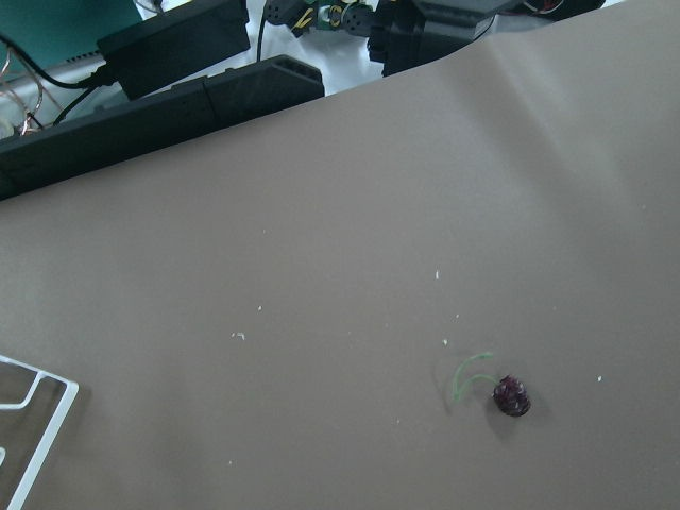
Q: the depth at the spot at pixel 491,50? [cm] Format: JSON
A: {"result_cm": 49.3}
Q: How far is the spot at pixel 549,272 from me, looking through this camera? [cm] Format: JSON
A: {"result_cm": 40.8}
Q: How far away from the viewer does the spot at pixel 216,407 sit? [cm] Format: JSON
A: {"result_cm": 37.9}
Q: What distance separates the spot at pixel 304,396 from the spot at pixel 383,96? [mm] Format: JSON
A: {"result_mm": 291}
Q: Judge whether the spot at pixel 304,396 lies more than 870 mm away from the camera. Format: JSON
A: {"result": false}
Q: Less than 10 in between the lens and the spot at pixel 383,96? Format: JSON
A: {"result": false}
